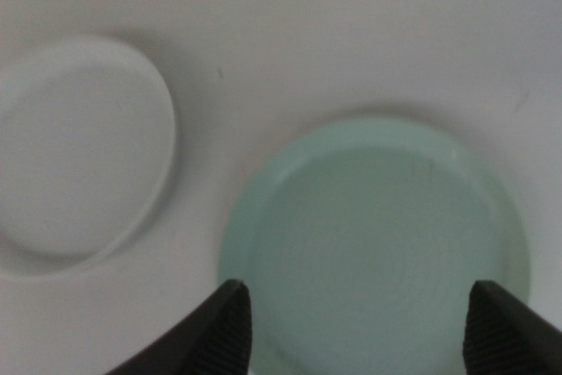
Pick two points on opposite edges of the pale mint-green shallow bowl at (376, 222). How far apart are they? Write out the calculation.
Physical span ≈ 19.1 cm
Edges: (222, 245), (526, 245)
Apparent span = 526 − 222 = 304 px
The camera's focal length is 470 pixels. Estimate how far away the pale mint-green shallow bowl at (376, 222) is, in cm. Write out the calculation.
Distance = focal length × physical span / apparent span = 470 × 19.1 / 304 = 29.5 cm
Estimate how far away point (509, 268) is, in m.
0.276
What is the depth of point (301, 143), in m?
0.316
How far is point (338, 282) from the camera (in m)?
0.301
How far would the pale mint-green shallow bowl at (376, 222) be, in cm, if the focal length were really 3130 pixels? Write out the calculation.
Distance = focal length × physical span / apparent span = 3130 × 19.1 / 304 = 196.7 cm
